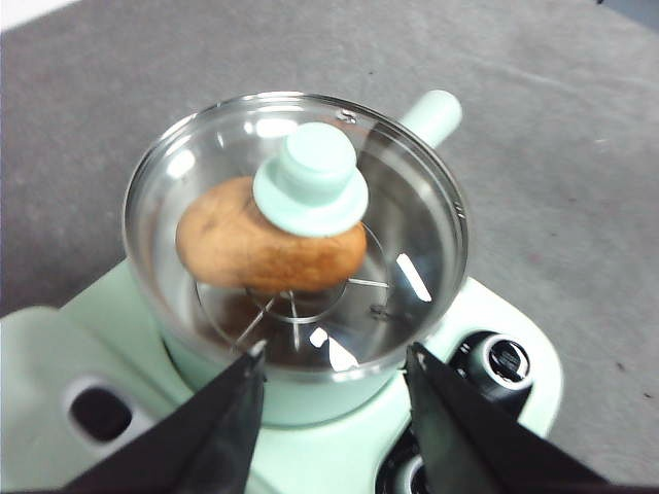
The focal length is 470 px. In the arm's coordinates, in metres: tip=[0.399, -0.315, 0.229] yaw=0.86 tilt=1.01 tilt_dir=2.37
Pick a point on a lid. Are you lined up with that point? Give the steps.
Lid: at (191, 165)
Spot straight below the gripper: (313, 463)
Error right in the image ≈ -0.068 m
Error up in the image ≈ 0.113 m
Image right, in the arm's axes = (cos(yaw), sin(yaw)) = (cos(0.86), sin(0.86)) = (0.652, 0.758)
Image up, in the arm's axes = (-sin(yaw), cos(yaw)) = (-0.758, 0.652)
Move = error right × image right + error up × image up = -0.068 × (0.652, 0.758) + 0.113 × (-0.758, 0.652) = (-0.130, 0.022) m
Target = tip + move = (0.399, -0.315) + (-0.130, 0.022) = (0.269, -0.293) m
Distance to move = √((-0.130)² + 0.022²) = 0.132 m
Lined up (within 0.02 m)? 0.132 ≥ 0.02, so no
